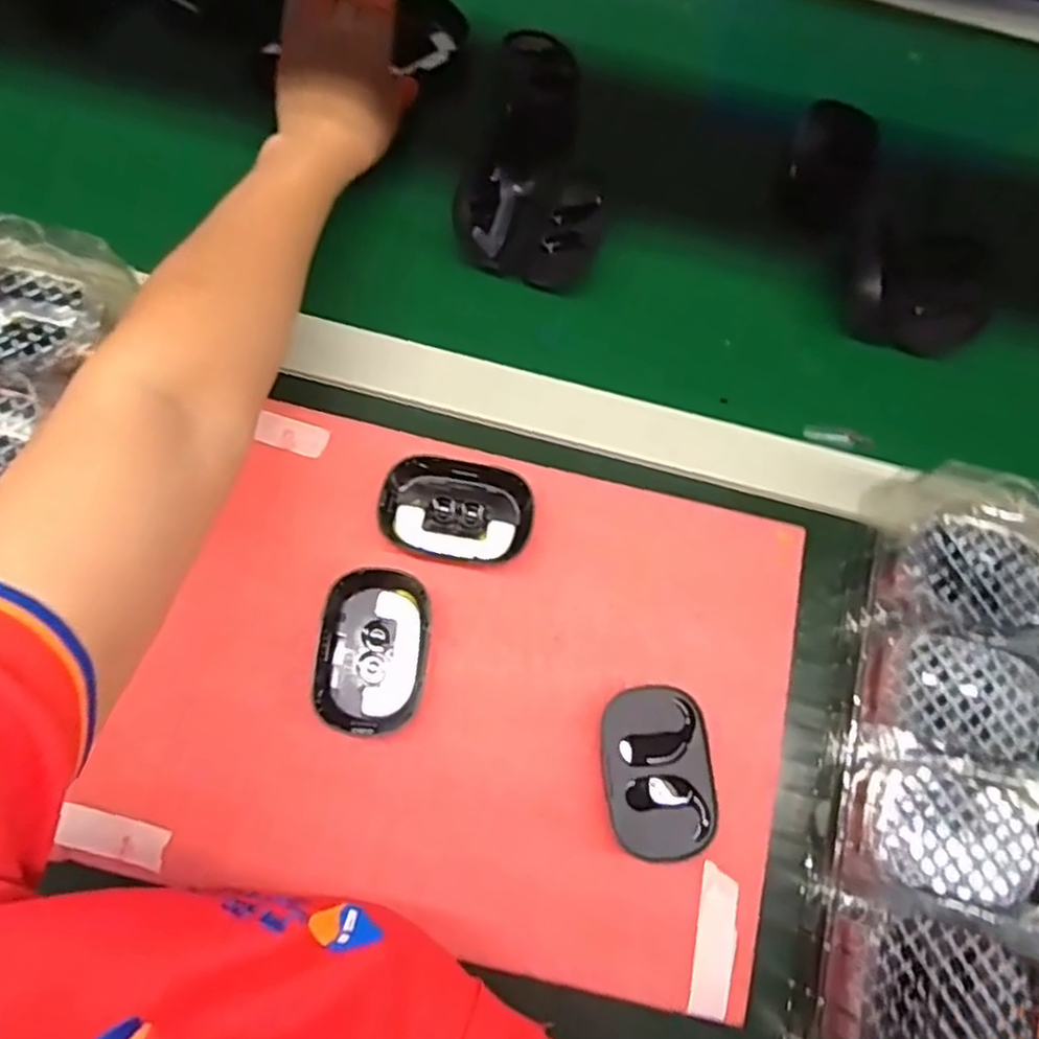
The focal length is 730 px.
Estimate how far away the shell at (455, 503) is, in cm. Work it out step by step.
Endpoints: (379, 497), (532, 524)
Real span ≈ 9.2 cm
Span in the image = sqrt((532 - 379)^2 + (524 - 497)^2) = 155 px
Depth = focal length * real span / span in the image = 730 * 9.2 / 155 = 43.3 cm
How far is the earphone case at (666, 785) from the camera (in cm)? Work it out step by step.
Endpoints: (643, 686), (672, 862)
Real span ≈ 9.7 cm
Span in the image = sqrt((672 - 643)^2 + (862 - 686)^2) = 178 px
Depth = focal length * real span / span in the image = 730 * 9.7 / 178 = 39.8 cm
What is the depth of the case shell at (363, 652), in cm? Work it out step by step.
Endpoints: (382, 569), (361, 736)
Real span ≈ 9.3 cm
Span in the image = sqrt((382 - 361)^2 + (736 - 569)^2) = 168 px
Depth = focal length * real span / span in the image = 730 * 9.3 / 168 = 40.4 cm
